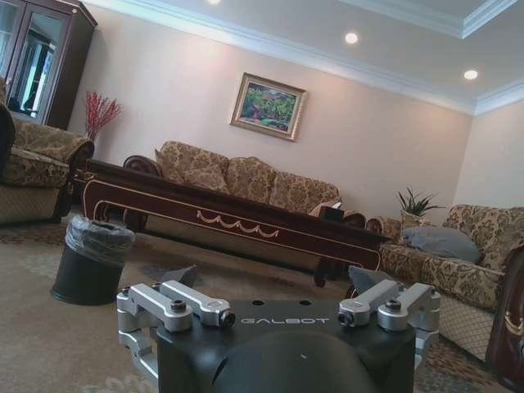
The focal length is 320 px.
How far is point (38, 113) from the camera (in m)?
3.263
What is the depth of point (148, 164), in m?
2.854
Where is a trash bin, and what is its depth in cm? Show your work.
Pixel: (97, 247)
Edges: (62, 256), (121, 271)
Size in the image = √((121 − 62)² + (271 − 256)²) = 61 px
Real size ≈ 20.8 cm
Depth = focal length × real size ÷ size in the image = 320 × 20.8 ÷ 61 = 109.1 cm
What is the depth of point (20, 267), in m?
1.313
